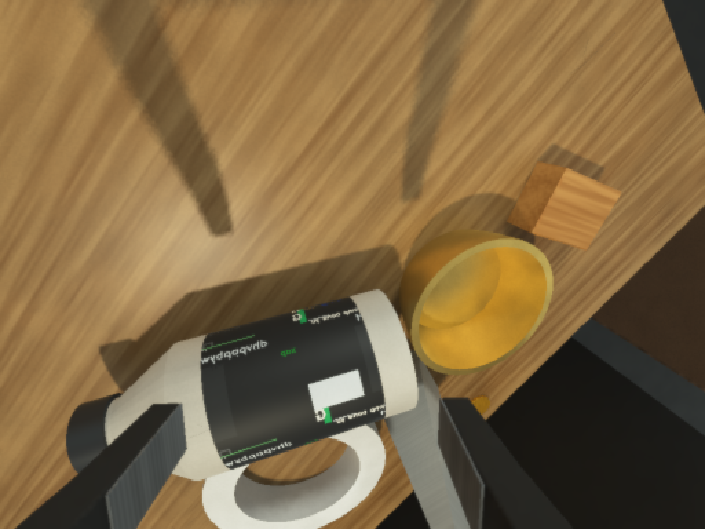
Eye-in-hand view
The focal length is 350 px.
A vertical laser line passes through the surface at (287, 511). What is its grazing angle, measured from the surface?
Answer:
0 degrees
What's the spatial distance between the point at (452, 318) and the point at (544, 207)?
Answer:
8 centimetres
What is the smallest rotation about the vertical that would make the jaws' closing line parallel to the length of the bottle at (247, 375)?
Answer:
7 degrees
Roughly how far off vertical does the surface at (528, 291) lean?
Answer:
10 degrees
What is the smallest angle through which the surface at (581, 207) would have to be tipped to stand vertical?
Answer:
90 degrees
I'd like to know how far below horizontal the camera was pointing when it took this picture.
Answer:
60 degrees
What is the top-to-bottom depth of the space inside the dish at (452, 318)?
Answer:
3 centimetres
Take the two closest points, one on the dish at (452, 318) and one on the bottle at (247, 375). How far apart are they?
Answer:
1 centimetre
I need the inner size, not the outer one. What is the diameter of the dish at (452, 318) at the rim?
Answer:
7 centimetres
